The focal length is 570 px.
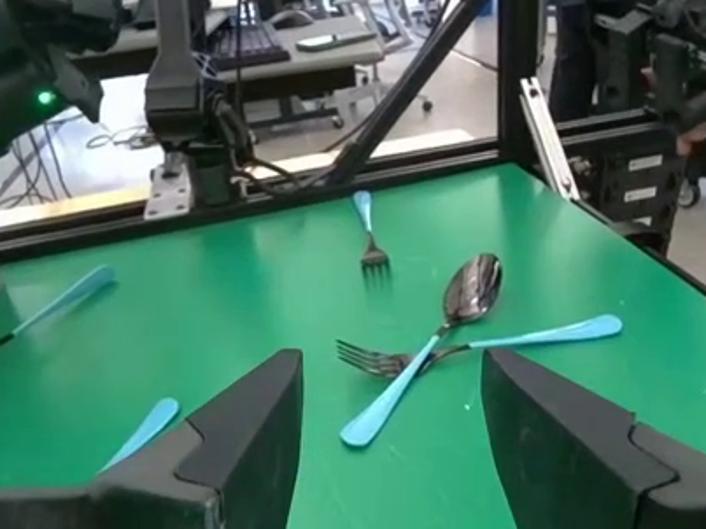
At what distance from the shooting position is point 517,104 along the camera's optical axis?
2.148 feet

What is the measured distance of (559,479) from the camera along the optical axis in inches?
3.00

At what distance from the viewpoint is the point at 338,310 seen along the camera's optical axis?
1.533 feet

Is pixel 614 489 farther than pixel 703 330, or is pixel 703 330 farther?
pixel 703 330

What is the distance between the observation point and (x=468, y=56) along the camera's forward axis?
4.409 m

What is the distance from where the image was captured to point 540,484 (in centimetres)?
8.1

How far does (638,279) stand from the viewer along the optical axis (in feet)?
1.495

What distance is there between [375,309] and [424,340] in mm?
58

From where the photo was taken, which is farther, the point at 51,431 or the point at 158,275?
the point at 158,275

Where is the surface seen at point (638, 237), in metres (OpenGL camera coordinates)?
(0.264, 0.025, -0.525)

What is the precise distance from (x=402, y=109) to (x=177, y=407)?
0.412 m

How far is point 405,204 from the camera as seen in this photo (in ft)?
2.056

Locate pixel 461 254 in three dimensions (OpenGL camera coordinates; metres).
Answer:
(0.099, 0.009, -0.523)

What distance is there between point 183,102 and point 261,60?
564mm

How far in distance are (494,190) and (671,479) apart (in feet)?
1.949

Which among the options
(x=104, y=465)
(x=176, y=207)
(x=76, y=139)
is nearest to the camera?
(x=104, y=465)

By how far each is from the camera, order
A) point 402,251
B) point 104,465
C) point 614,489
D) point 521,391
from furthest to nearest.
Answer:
1. point 402,251
2. point 104,465
3. point 521,391
4. point 614,489

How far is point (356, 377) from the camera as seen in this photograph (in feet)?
1.300

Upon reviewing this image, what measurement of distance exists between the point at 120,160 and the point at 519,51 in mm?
3114

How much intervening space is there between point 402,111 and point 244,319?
0.313 m

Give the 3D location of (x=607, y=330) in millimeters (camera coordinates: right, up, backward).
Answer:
(180, -47, -402)

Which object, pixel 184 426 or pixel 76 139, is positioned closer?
pixel 184 426

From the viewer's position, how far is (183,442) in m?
0.066
